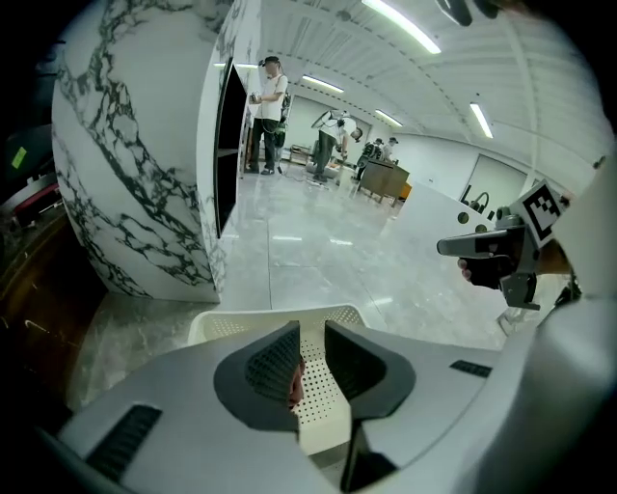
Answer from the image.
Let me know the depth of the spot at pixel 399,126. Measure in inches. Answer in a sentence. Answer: The range from the camera to the spot at pixel 399,126 is 163.2 inches.
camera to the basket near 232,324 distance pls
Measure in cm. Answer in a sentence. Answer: The basket near 232,324 lies at roughly 24.8 centimetres from the camera.
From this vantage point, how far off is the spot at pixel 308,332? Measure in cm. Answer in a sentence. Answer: The distance from the camera to the spot at pixel 308,332 is 33.2 centimetres.
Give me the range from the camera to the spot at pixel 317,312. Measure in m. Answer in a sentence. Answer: From the lens, the spot at pixel 317,312 is about 0.301 metres away.
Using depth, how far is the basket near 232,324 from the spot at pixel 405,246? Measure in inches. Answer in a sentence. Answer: A string stretched from the basket near 232,324 to the spot at pixel 405,246 would measure 53.5 inches.
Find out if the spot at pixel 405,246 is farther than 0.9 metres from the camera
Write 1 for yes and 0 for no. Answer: 1
